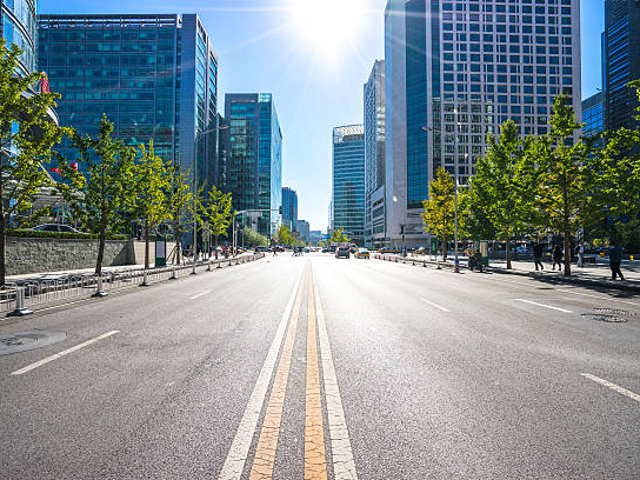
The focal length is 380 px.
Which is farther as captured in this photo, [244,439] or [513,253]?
[513,253]

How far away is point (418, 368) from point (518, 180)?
24.3 metres

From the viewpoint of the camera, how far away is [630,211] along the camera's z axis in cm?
2093

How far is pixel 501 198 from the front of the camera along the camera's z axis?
103ft

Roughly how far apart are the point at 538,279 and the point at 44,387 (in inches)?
932

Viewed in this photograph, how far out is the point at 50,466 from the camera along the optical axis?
281 cm

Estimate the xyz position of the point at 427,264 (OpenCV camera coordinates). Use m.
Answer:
(10.89, 2.44, 38.83)

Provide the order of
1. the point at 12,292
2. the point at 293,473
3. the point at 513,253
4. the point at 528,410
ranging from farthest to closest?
1. the point at 513,253
2. the point at 12,292
3. the point at 528,410
4. the point at 293,473

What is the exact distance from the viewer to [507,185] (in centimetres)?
3008

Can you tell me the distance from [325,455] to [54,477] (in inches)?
77.5

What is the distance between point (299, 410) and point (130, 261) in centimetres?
3577

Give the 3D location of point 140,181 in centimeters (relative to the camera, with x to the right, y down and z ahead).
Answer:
(-1135, -368, 2365)

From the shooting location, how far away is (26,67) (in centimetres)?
3574

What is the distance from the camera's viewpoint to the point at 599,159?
21.1 metres

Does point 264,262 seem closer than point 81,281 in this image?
No

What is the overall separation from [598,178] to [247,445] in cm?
2459

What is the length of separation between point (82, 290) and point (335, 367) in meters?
13.5

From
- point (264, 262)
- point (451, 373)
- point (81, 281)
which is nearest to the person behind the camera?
point (451, 373)

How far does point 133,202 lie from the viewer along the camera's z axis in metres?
23.5

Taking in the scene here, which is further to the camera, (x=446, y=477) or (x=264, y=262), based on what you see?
(x=264, y=262)

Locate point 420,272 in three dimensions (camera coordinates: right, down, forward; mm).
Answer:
(7230, 2332, 27589)

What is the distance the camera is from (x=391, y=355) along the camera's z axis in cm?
592

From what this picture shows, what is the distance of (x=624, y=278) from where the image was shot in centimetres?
2047
